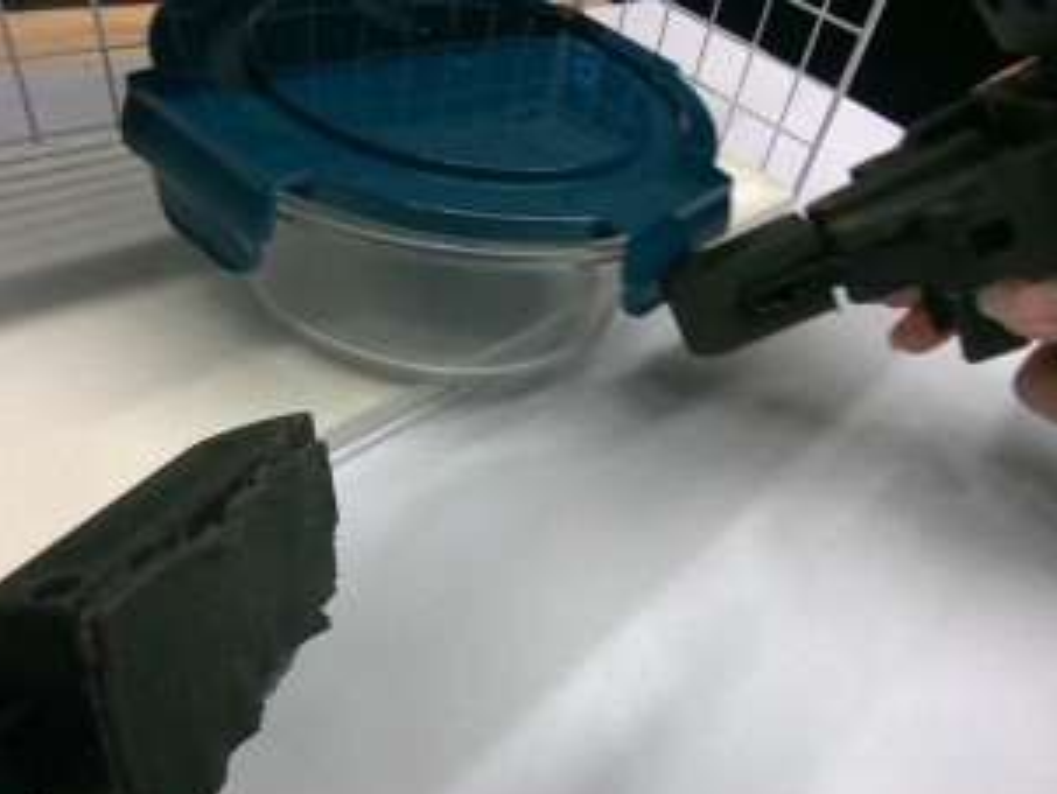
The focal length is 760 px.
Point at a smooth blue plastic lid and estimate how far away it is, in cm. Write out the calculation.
Position in the image: (400, 124)
Endpoints: (128, 108), (723, 171)
Size in the image = √((723 − 128)² + (171 − 108)²) = 598 px
Physical size ≈ 15.4 cm
Depth = focal length × physical size / size in the image = 760 × 15.4 / 598 = 19.6 cm
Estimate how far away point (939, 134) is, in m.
0.21
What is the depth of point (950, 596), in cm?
23.3
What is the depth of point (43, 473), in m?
0.17
